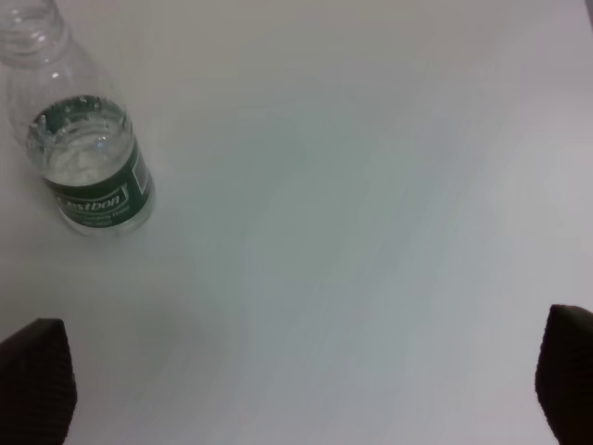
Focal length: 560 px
1. I'm trying to aim at the bottle — tell me the sideways and up/down shift. Give it in cm. Roughly is fine.
left 12 centimetres; up 1 centimetre
2. What distance along the pointing axis separates the jaws from the bottle, in cm? Roughly is fine.
roughly 18 centimetres
